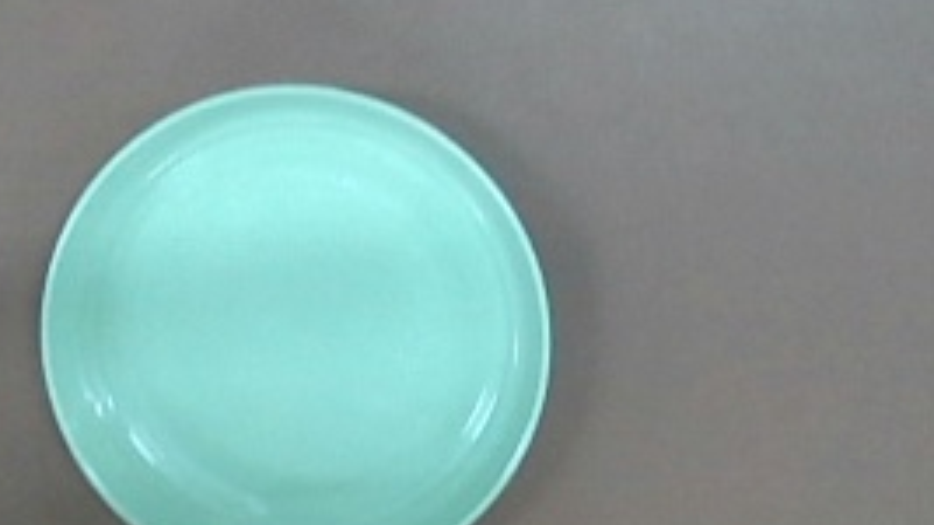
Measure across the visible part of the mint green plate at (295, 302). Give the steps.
Actual span ≈ 19.6 cm
Edge pixels: (43, 336), (547, 336)
Apparent span = 547 - 43 = 504 px
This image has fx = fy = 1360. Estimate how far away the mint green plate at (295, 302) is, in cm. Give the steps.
Distance = focal length × actual span / apparent span = 1360 × 19.6 / 504 = 52.9 cm
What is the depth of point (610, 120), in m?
0.534
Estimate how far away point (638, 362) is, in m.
0.551
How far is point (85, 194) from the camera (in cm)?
51.7
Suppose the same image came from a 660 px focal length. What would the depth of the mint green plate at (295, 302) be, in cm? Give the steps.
Distance = focal length × actual span / apparent span = 660 × 19.6 / 504 = 25.7 cm
